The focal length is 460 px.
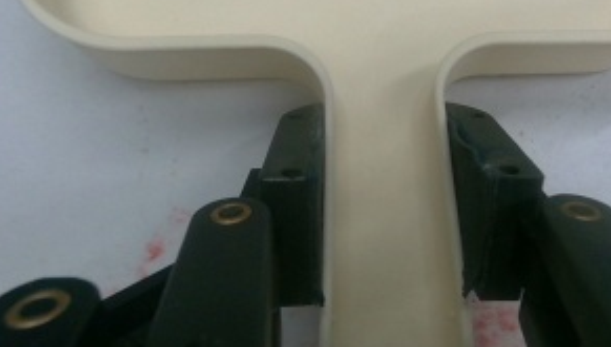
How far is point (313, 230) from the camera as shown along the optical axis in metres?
0.080

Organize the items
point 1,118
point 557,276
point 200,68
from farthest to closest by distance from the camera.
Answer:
point 1,118
point 200,68
point 557,276

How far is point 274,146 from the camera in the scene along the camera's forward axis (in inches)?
3.51

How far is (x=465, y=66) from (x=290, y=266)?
0.061 meters

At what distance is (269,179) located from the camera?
7.8 centimetres

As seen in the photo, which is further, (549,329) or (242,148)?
(242,148)

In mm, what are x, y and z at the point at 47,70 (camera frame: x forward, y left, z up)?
(138, 72, 29)

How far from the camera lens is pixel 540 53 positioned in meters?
0.098

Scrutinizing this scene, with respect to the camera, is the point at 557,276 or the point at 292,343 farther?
the point at 292,343

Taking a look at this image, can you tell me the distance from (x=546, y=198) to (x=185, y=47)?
0.258 ft

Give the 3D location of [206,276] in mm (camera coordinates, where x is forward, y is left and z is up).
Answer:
(63, 13, -14)

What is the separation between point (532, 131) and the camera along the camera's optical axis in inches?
4.41

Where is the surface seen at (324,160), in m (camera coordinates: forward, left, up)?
(0.092, -0.004, 0.003)

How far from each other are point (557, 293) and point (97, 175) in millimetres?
112

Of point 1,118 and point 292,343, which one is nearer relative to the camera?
point 292,343

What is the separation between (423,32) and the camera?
116 mm

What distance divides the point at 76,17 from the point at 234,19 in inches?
1.59

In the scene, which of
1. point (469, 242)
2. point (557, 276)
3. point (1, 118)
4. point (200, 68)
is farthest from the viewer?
point (1, 118)

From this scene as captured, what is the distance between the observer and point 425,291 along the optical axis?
0.097m

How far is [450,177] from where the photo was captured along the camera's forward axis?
0.092 meters

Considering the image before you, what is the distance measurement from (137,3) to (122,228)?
0.201ft

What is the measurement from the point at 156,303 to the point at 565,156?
99mm

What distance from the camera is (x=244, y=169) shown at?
120 millimetres
